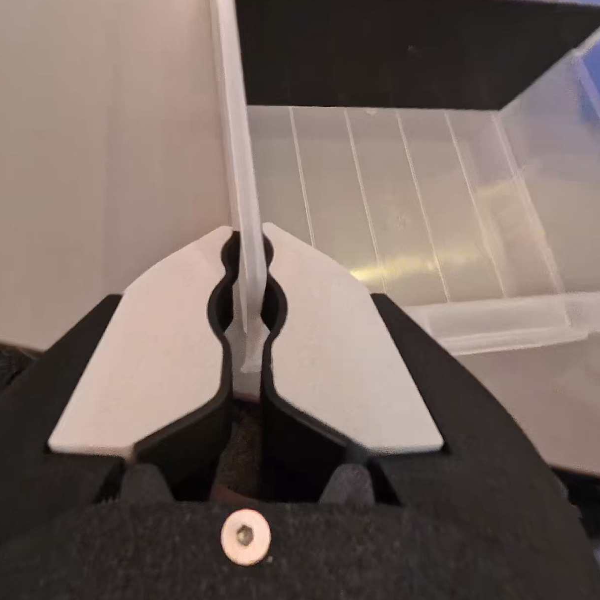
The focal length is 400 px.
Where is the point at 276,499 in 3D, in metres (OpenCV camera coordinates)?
(-0.013, 0.085, 0.187)

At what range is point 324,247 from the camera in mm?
210

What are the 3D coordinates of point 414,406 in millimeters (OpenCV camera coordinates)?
(19, 17, 74)

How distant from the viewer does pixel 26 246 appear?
17.2 centimetres

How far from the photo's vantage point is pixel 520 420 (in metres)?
0.220

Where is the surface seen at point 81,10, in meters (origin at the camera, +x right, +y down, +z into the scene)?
(-0.133, -0.176, 0.208)

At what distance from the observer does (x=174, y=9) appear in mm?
226

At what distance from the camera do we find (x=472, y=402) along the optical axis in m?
0.076

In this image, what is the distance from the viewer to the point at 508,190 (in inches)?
9.76

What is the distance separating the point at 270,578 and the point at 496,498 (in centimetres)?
3.4

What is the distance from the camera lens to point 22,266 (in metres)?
0.170

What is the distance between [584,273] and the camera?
9.04 inches

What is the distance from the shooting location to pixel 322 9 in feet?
0.553
